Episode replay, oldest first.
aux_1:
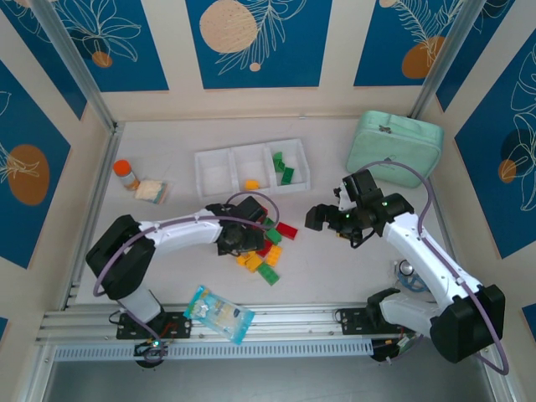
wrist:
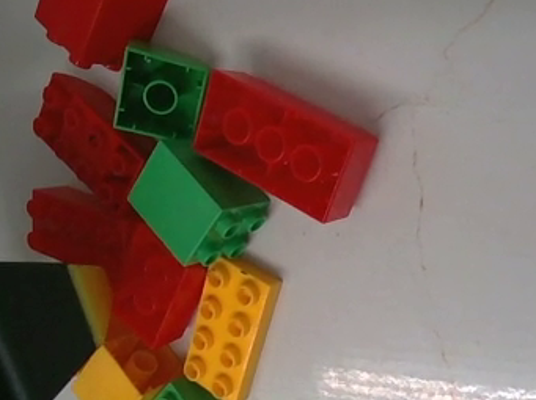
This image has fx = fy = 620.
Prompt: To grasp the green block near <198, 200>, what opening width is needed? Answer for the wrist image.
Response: Around 0.050 m

